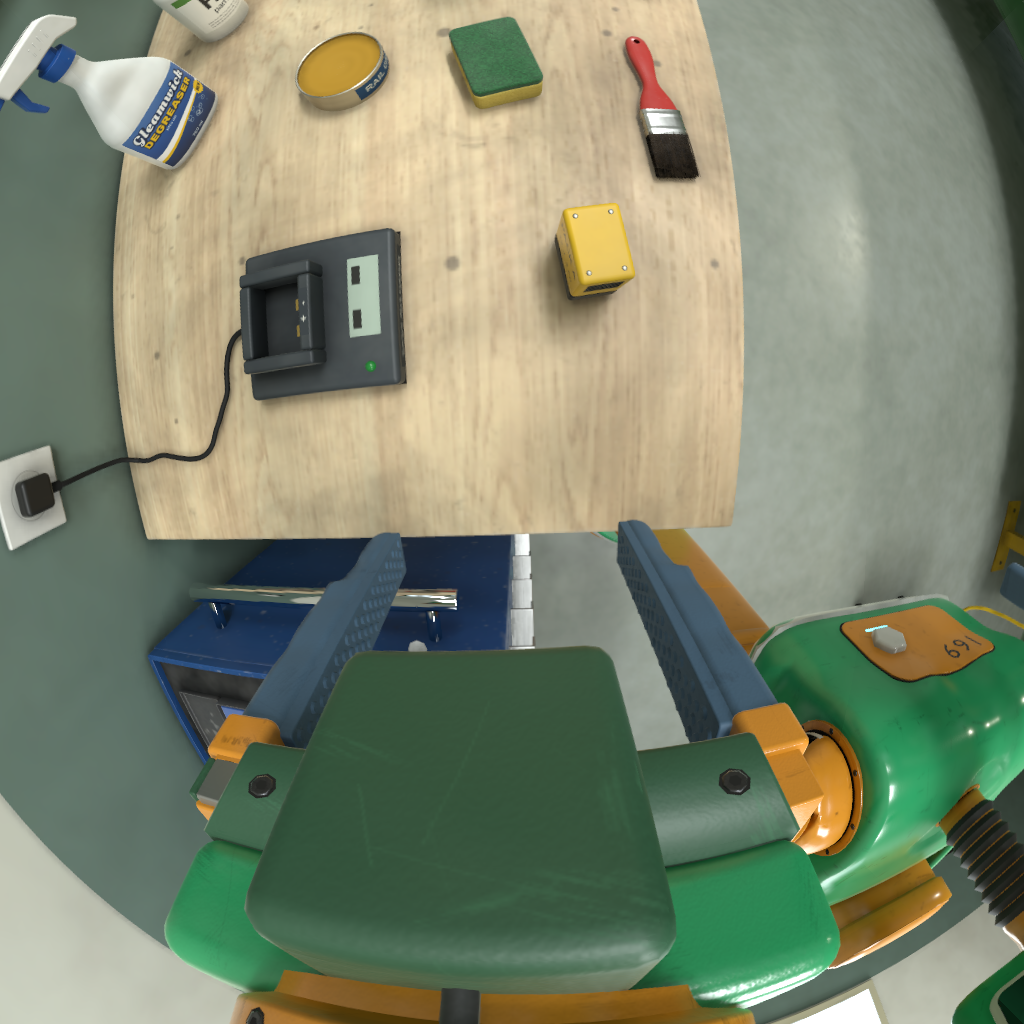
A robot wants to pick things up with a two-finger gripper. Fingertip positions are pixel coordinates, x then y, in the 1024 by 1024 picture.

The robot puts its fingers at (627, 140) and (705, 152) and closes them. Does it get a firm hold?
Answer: Yes

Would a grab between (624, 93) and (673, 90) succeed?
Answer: Yes

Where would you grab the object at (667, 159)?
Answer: [[624, 103], [681, 104]]

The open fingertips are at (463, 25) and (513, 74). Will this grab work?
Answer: No

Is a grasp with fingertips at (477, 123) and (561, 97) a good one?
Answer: No

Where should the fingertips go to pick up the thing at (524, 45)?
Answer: [[451, 78], [539, 57]]

